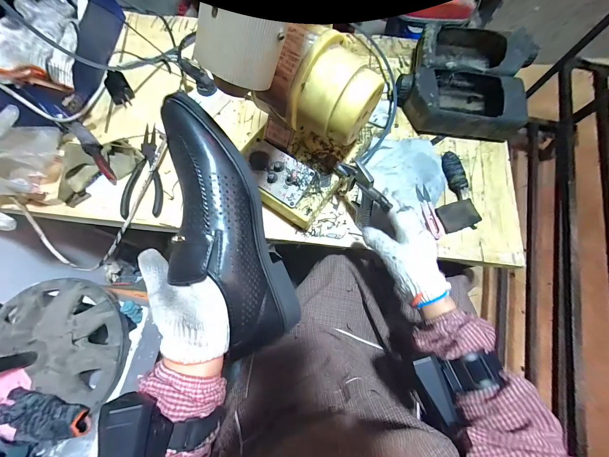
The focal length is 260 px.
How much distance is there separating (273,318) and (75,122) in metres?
0.54

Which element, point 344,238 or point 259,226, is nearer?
point 259,226

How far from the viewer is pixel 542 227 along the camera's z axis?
100.2 cm

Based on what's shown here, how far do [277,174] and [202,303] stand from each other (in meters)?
0.23

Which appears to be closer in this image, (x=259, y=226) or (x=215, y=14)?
(x=215, y=14)

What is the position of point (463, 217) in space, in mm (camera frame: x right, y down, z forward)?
(280, -20, 453)

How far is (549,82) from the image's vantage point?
0.81 metres

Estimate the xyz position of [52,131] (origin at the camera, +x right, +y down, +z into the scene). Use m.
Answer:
(-0.470, -0.181, 0.481)

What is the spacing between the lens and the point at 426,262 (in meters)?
0.34

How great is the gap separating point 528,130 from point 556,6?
0.78m

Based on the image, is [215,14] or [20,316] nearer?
[215,14]

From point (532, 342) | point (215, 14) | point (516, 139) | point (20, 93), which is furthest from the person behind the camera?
point (516, 139)

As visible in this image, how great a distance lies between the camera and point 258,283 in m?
0.27

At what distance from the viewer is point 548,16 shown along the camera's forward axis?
1.26 m

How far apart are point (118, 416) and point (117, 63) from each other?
659mm

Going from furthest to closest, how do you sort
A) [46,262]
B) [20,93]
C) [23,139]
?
[46,262]
[23,139]
[20,93]

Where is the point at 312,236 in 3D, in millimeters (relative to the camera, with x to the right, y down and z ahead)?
(14, 15, 452)

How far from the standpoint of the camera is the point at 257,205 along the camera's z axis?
278 millimetres

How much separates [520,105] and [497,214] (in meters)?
0.20

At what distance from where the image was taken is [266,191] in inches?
16.18

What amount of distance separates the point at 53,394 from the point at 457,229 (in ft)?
2.62

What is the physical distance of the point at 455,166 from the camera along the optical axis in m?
0.48

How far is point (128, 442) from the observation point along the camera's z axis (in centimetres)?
20.2
